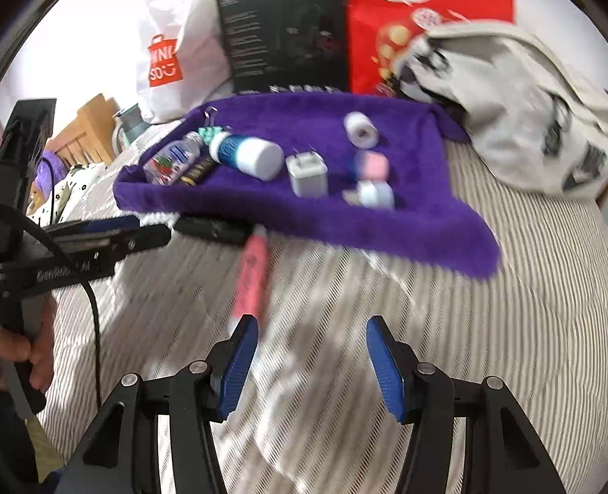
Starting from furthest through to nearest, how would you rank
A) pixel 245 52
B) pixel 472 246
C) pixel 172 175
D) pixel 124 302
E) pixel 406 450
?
pixel 245 52 > pixel 172 175 > pixel 124 302 > pixel 472 246 > pixel 406 450

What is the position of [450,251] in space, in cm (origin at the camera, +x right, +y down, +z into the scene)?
(9.4, 0.2, 13.6)

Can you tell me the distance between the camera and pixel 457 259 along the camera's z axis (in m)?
0.139

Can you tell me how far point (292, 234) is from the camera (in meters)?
0.179

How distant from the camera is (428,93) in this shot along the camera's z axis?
24.8cm

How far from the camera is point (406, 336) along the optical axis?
128mm

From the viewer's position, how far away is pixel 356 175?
191mm

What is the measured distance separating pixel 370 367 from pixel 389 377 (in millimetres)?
56

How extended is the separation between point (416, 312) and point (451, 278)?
0.038 metres

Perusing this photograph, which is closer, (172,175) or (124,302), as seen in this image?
(124,302)

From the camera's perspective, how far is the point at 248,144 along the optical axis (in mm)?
201

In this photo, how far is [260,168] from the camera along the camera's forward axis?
0.201m

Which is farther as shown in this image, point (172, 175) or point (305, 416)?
point (172, 175)

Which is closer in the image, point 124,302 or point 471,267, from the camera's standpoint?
point 471,267

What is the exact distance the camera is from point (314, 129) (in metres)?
0.267

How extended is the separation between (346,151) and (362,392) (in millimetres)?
213

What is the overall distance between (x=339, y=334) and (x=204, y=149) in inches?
10.26

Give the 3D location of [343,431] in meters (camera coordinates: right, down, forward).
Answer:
(0.020, 0.098, 0.101)

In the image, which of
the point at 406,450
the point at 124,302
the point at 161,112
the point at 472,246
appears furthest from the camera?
the point at 161,112

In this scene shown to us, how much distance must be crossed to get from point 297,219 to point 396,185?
9.7cm

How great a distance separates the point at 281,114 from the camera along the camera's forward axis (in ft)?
0.961

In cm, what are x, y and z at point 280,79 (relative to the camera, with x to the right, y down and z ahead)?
(-4.1, -27.7, 33.2)

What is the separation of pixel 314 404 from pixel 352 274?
86mm
